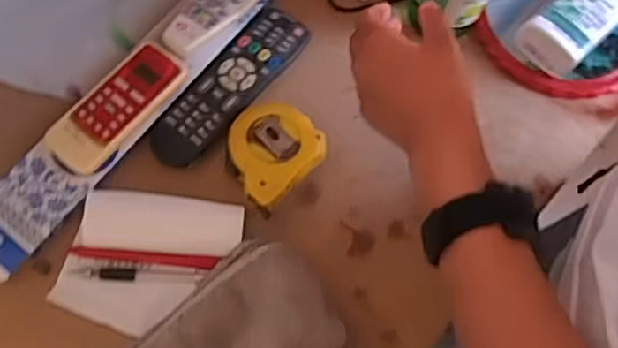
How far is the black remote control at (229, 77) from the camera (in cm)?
61.4
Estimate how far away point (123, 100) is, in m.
0.57
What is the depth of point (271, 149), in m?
0.56
